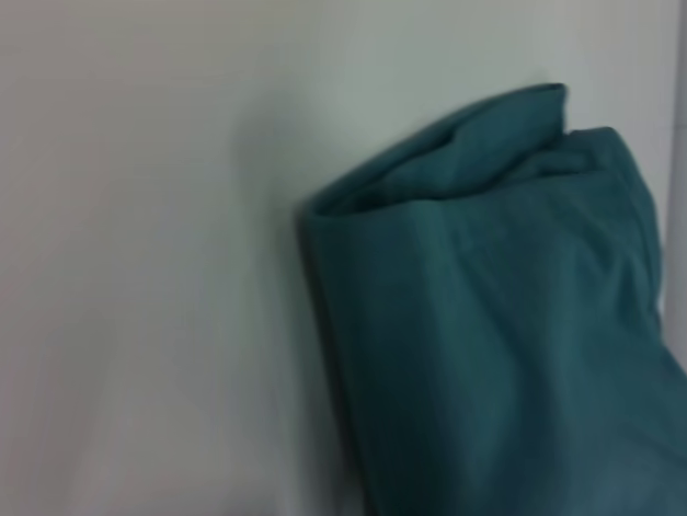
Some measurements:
The surface at (304, 369) is at a depth of 194 mm.
Of the surface at (262, 172) and the surface at (159, 164), the one in front from the camera's view is the surface at (159, 164).
The surface at (262, 172) and the surface at (304, 369) are 59 mm apart.
